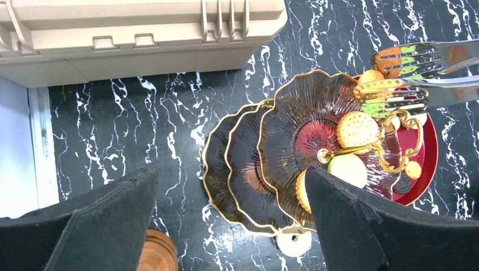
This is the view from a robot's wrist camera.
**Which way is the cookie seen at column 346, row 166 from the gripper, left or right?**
Hmm, right.

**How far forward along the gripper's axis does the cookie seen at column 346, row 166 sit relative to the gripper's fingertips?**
Around 6.3 cm forward.

